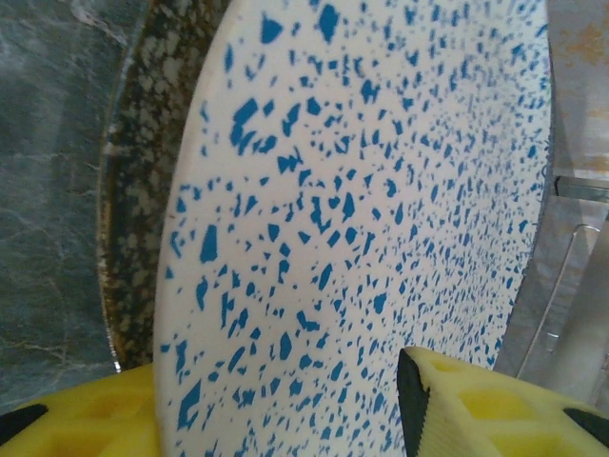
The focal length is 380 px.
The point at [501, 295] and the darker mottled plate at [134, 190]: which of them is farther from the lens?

point at [501, 295]

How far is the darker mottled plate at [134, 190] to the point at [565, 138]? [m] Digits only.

0.381

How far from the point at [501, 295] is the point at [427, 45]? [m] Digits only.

0.166

